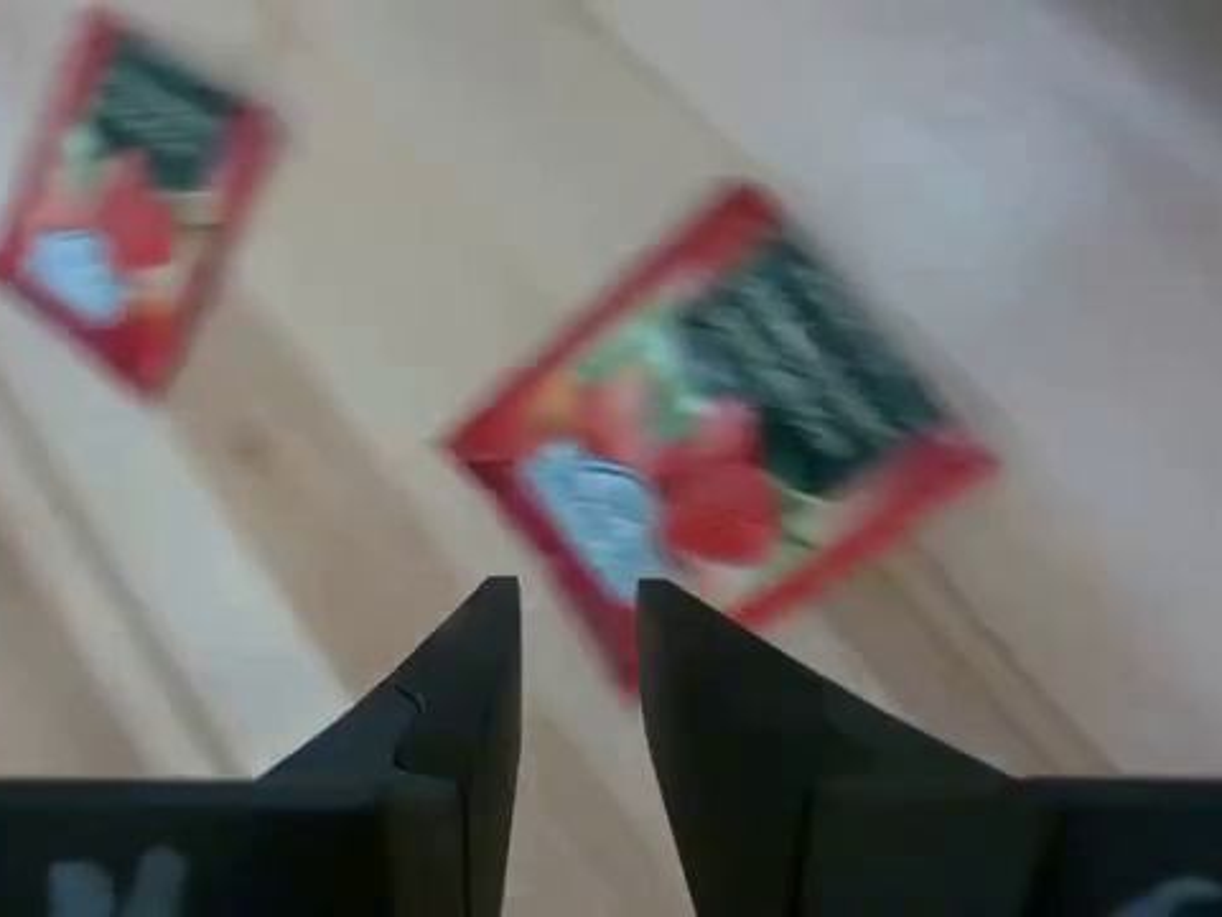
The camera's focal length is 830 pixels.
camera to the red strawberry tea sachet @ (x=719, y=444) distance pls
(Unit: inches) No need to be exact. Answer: 6 in.
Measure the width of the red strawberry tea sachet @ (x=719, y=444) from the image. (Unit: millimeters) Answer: 73 mm.
